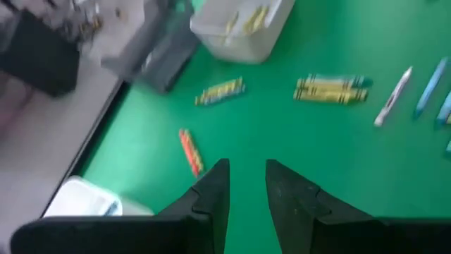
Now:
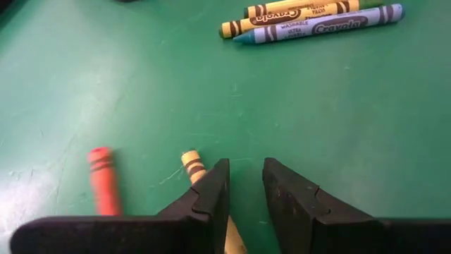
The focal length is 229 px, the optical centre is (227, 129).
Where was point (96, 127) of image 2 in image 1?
[159, 139]
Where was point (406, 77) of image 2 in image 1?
[247, 109]
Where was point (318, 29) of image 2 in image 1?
[223, 98]
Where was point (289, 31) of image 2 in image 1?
[215, 100]
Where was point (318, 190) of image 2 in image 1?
on the gripper
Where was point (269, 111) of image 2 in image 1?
[210, 125]
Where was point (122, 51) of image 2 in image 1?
[164, 113]
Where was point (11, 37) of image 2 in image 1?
[124, 114]
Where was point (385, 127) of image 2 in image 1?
[240, 124]
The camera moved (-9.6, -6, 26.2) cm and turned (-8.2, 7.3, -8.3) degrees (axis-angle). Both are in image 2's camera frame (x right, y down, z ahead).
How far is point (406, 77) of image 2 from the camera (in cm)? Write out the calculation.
Match in image 1: (247, 109)
Lens distortion: small
With the camera's turn undone = (247, 109) rotated by (8.2, -7.3, 8.3) degrees = (223, 77)
Disparity in x = 223 - 406 = -183 px
Pixels from centre = 223 - 227 = -4 px
Depth = (focal length * move right - pixels from centre * move ahead) / disparity = (229 * (-9.6) - (-4) * 26.2) / (-183) = (-2198.4 - (-104.8)) / (-183) = -2093.6 / (-183) = 11.4 cm
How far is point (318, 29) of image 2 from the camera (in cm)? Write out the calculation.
Match in image 1: (223, 98)
Lens distortion: small
With the camera's turn undone = (223, 98) rotated by (8.2, -7.3, 8.3) degrees = (200, 61)
Disparity in x = 200 - 318 = -118 px
Pixels from centre = 200 - 227 = -27 px
Depth = (focal length * move right - pixels from centre * move ahead) / disparity = (229 * (-9.6) - (-27) * 26.2) / (-118) = (-2198.4 - (-707.4)) / (-118) = -1491 / (-118) = 12.6 cm
